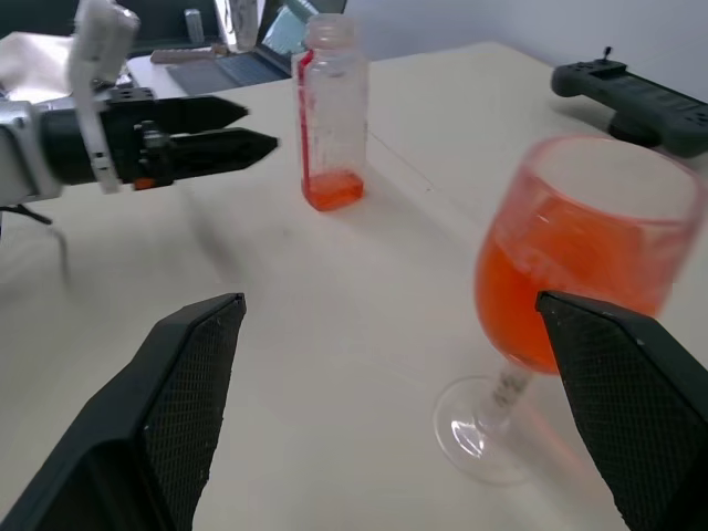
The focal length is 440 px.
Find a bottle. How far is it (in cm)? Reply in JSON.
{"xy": [330, 74], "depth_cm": 31.8}
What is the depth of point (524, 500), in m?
0.226
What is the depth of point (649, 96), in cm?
49.1
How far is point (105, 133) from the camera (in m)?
0.264
